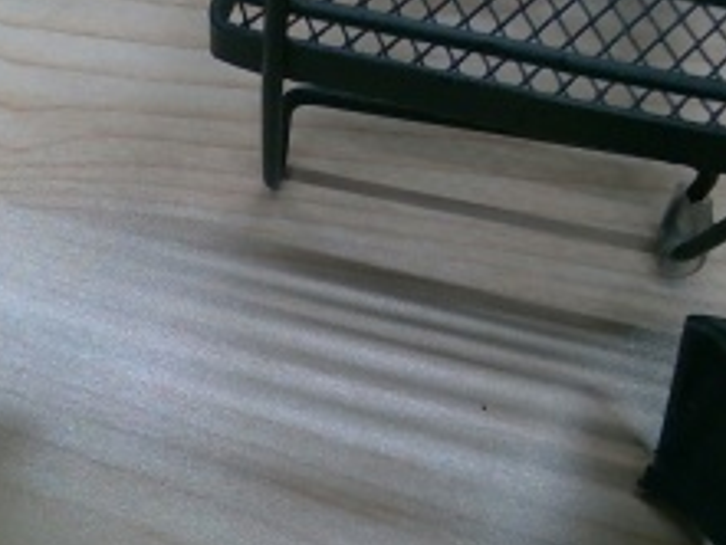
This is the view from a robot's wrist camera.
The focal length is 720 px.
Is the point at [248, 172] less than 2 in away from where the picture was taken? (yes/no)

No

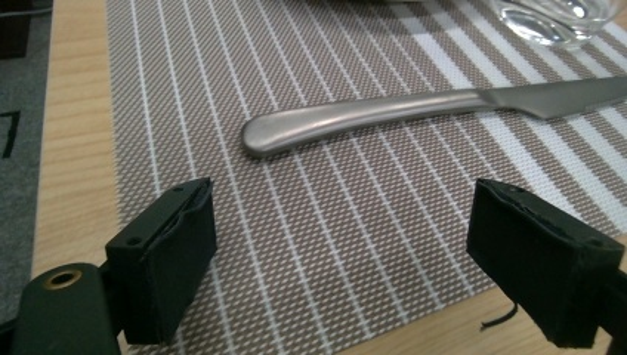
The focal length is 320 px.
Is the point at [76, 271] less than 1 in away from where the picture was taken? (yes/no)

No

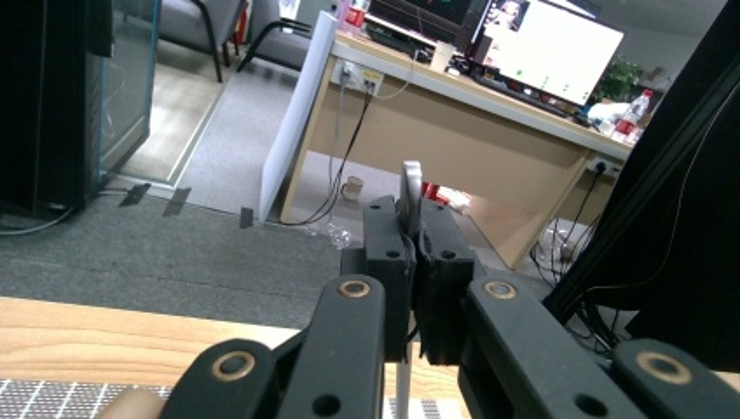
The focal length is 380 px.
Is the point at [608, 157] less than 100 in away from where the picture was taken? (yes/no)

Yes

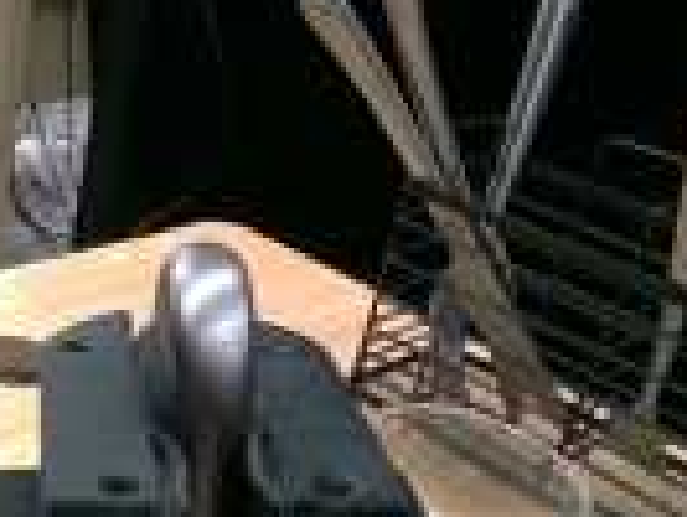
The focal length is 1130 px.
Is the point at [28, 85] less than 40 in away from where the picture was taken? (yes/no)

No

